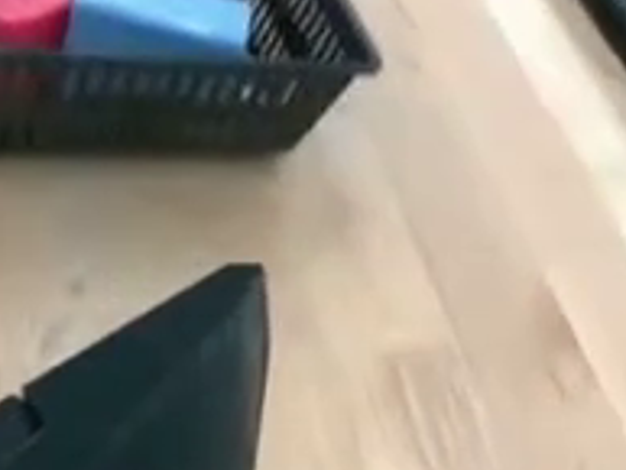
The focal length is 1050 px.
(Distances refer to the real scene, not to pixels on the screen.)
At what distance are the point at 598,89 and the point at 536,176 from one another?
0.283ft

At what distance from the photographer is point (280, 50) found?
0.378m

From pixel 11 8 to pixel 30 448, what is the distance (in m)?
0.270

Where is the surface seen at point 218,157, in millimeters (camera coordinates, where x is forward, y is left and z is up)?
(358, 31, 27)

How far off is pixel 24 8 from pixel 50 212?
0.203 feet

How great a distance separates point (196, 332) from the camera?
8.8 cm

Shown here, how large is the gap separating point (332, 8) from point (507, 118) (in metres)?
0.111

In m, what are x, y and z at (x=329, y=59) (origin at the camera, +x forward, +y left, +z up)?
(0.349, -0.006, 0.059)

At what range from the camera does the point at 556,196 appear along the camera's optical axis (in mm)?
404

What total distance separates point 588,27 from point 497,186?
0.155m

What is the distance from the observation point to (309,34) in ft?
1.192

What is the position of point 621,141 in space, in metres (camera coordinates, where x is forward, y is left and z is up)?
(0.447, -0.136, 0.041)

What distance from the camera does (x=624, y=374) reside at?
348 mm

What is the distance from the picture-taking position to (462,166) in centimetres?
39.8

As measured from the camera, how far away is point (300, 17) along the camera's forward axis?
14.51 inches

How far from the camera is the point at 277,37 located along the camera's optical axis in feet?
1.246

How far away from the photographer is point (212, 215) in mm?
338

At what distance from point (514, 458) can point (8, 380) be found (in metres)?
0.142
